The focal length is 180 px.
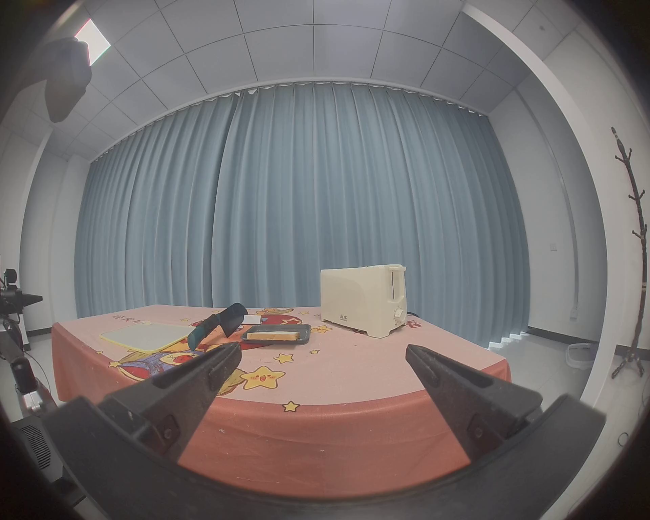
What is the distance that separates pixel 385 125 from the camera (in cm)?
131.5

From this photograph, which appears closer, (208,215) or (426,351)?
(426,351)

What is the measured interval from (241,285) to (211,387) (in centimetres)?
128.3

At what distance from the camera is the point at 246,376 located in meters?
0.226

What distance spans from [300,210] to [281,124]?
0.879m

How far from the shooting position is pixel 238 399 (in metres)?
0.172

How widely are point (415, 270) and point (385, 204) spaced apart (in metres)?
0.557

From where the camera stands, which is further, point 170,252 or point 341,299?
point 170,252

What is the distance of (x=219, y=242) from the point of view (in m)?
1.208

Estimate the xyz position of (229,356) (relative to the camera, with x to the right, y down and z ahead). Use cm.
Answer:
(-5.1, 5.2, 8.0)

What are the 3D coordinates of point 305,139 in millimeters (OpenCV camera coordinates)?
(-161, -1017, 1312)

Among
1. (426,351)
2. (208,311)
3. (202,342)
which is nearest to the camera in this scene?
(426,351)

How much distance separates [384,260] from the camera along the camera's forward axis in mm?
1263

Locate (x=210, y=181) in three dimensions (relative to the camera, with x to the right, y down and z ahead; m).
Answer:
(-0.950, -0.653, 1.232)

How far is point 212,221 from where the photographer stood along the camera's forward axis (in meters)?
1.229

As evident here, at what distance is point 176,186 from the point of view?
4.044 ft

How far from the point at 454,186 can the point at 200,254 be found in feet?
7.322

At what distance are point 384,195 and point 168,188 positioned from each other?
1.948 meters

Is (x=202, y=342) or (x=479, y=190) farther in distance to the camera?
(x=479, y=190)

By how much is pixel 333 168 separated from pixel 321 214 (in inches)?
15.93

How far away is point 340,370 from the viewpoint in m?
0.249

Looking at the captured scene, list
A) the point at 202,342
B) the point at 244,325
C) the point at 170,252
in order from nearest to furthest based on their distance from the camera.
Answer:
1. the point at 202,342
2. the point at 244,325
3. the point at 170,252

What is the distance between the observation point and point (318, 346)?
34.3 centimetres
